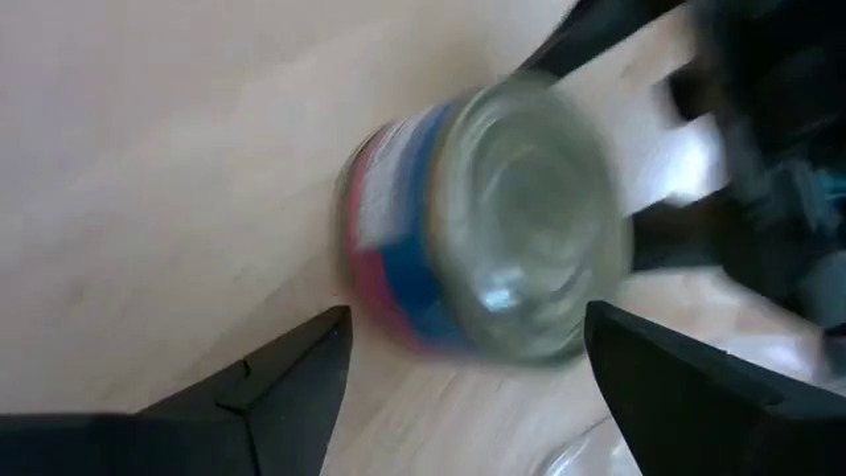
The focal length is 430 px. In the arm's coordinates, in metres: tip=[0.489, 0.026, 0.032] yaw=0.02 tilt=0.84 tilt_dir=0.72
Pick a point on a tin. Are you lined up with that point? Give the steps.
Tin: pixel (496, 232)
Going straight down, the gripper lands at: (466, 317)
Gap right in the image ≈ -0.006 m (measured in the arm's xy plane; from this camera angle, the point appears right of the landing spot)
Gap up in the image ≈ 0.019 m
Image right, in the arm's axes = (cos(yaw), sin(yaw)) = (cos(0.02), sin(0.02)) = (1.000, 0.020)
Image up, in the arm's axes = (-sin(yaw), cos(yaw)) = (-0.020, 1.000)
Move = gap right * image right + gap up * image up = -0.006 * (1.000, 0.020) + 0.019 * (-0.020, 1.000) = (-0.006, 0.019) m
Target = tip + move = (0.489, 0.026) + (-0.006, 0.019) = (0.483, 0.045) m
Length of the move = sqrt((-0.006)^2 + 0.019^2) = 0.01992 m
Lined up (within 0.02 m)? 0.01992 < 0.02, so yes
